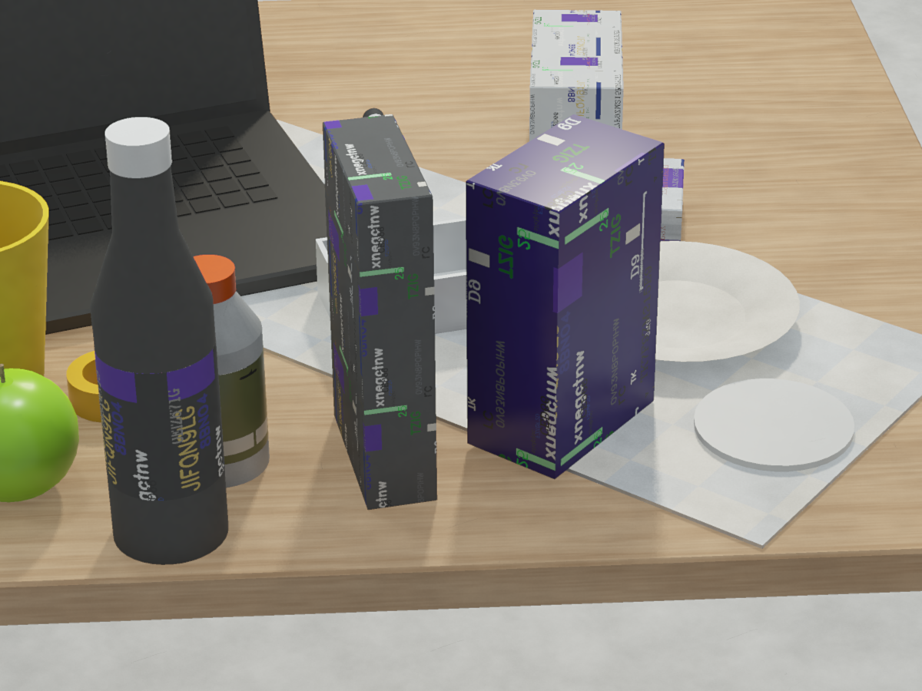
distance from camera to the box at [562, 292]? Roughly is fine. Judging by eye, the box at [562, 292] is 4 feet from the camera.
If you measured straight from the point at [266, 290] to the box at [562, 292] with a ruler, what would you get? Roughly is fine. The distance of the point at [266, 290] from the box at [562, 292] is about 1 foot.
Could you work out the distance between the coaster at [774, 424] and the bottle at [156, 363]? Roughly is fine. The coaster at [774, 424] and the bottle at [156, 363] sit about 1 foot from each other.
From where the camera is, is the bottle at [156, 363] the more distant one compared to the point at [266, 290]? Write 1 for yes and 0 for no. 0
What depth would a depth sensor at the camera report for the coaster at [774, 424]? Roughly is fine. The coaster at [774, 424] sits 4 feet from the camera.
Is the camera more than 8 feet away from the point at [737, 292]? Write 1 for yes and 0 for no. 0
